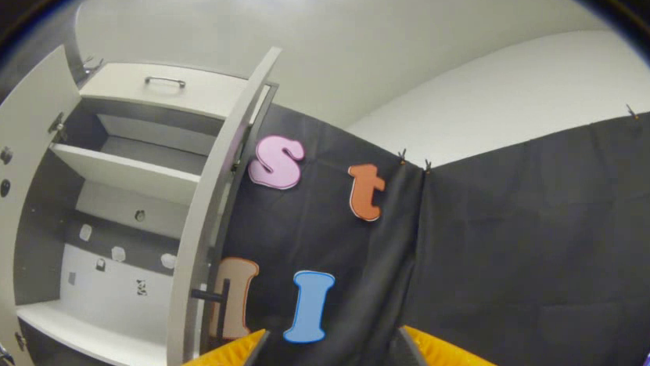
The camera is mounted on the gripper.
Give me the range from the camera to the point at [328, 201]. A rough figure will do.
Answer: 88 cm.
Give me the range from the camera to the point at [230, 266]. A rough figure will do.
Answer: 69 cm.
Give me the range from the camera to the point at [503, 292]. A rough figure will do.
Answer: 51 cm.
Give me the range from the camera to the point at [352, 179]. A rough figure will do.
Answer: 94 cm.
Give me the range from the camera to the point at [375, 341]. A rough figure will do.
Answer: 74 cm.
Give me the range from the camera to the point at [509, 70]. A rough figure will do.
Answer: 91 cm.
